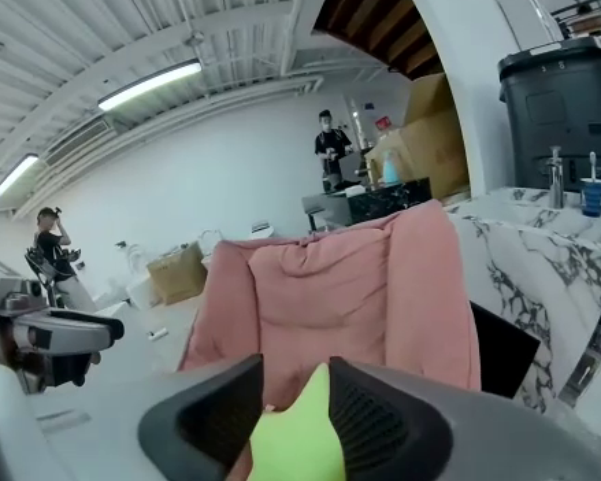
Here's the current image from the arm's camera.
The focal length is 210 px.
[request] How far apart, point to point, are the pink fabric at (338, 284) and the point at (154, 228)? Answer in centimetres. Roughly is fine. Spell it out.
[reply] three hundred fifty-seven centimetres
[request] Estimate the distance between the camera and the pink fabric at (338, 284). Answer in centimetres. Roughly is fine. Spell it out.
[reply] forty-five centimetres
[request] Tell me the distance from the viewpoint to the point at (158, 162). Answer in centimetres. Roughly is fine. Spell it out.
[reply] two hundred eighty-two centimetres
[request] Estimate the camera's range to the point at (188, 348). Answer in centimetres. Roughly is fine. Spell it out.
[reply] forty-five centimetres
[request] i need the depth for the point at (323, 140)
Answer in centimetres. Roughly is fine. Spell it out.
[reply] two hundred sixty-eight centimetres
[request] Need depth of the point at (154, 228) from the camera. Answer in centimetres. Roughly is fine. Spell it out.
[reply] two hundred ninety-eight centimetres
